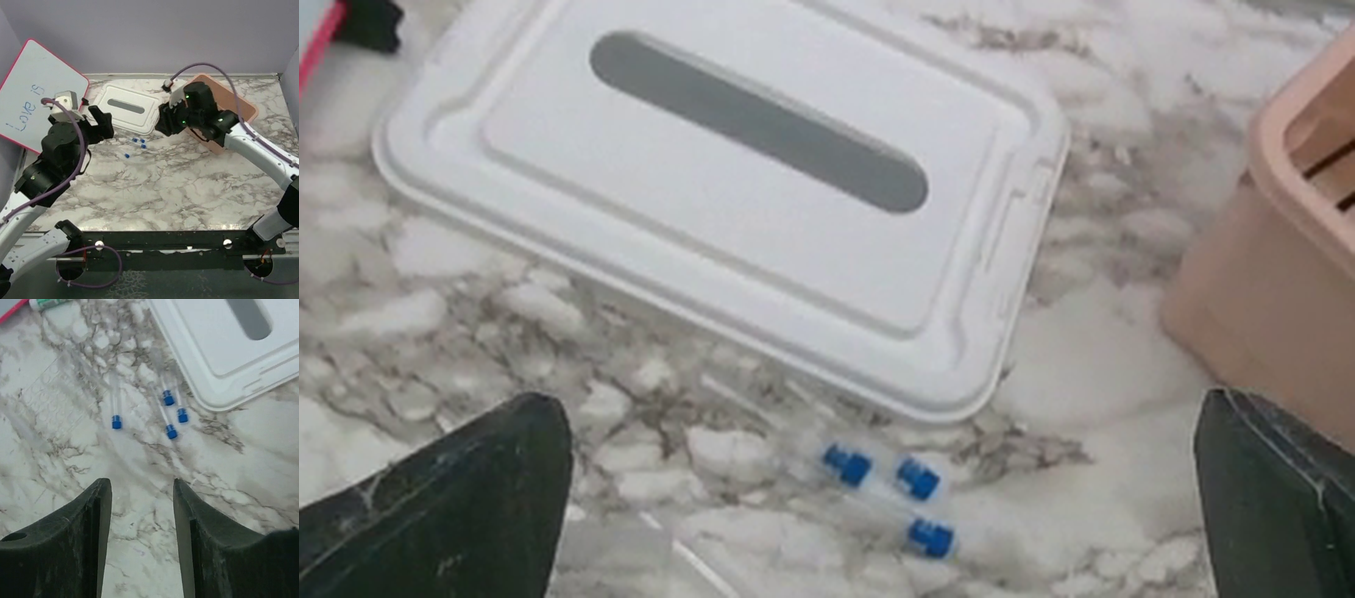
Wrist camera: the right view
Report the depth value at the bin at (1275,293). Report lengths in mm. 511
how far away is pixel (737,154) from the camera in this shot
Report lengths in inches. 22.3
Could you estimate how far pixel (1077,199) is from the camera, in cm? 62.3
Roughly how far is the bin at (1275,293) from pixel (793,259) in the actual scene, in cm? 21.4
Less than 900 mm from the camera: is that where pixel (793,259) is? yes
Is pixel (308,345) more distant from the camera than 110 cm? no
